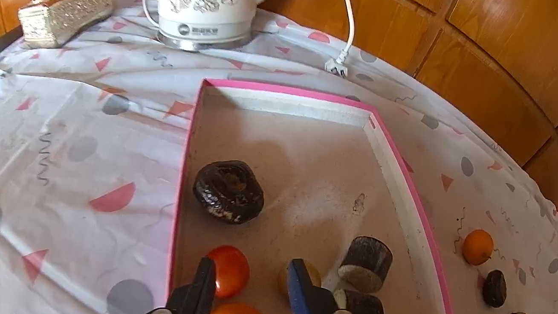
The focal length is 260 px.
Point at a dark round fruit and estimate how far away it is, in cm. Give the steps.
Pixel: (229, 192)
Opposite edges: (213, 162), (244, 222)
Size in pixels = √((244 - 213)² + (222 - 162)²) = 68 px
Real size ≈ 4.4 cm
Distance = focal length × real size / size in pixels = 260 × 4.4 / 68 = 16.8 cm
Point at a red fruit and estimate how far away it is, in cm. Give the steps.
Pixel: (229, 269)
Opposite edges: (224, 245), (235, 295)
Size in pixels = √((235 - 224)² + (295 - 245)²) = 51 px
Real size ≈ 3.0 cm
Distance = focal length × real size / size in pixels = 260 × 3.0 / 51 = 15.3 cm
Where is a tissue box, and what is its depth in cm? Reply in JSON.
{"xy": [66, 11], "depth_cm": 27.9}
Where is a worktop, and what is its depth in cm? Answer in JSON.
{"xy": [39, 155], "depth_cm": 18.6}
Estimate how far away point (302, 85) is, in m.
0.266
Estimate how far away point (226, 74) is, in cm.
26.4
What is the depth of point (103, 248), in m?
0.154
